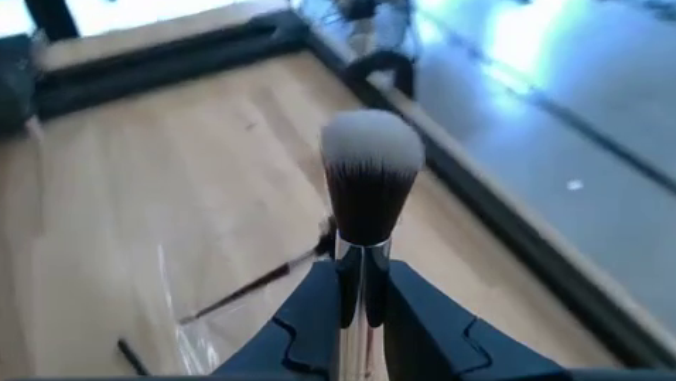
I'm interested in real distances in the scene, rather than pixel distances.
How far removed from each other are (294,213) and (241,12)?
1.192 feet

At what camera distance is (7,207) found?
0.37 metres

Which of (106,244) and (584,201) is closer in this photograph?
(106,244)

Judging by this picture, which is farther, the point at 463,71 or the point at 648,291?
the point at 463,71

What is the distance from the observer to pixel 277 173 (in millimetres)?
400

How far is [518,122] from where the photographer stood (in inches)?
75.19

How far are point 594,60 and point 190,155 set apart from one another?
2.36 meters

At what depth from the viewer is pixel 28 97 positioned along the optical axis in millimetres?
454

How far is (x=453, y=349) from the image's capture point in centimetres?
6.5

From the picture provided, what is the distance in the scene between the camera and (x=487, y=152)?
1.77 meters

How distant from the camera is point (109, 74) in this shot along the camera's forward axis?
0.50m

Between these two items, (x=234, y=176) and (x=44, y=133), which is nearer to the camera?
(x=234, y=176)

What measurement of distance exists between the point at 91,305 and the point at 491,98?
199.5 cm

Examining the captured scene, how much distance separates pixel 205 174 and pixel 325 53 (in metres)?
0.22

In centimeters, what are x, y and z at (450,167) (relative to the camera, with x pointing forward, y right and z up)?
(38.3, 9.2, 1.8)

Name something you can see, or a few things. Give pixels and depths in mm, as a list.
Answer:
- silvery ferrule (354,278): 95 mm
- brush (258,285): 316 mm

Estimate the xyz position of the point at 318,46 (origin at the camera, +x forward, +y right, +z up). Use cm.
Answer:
(54.3, -2.3, 17.0)

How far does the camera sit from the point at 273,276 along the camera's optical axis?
321 millimetres
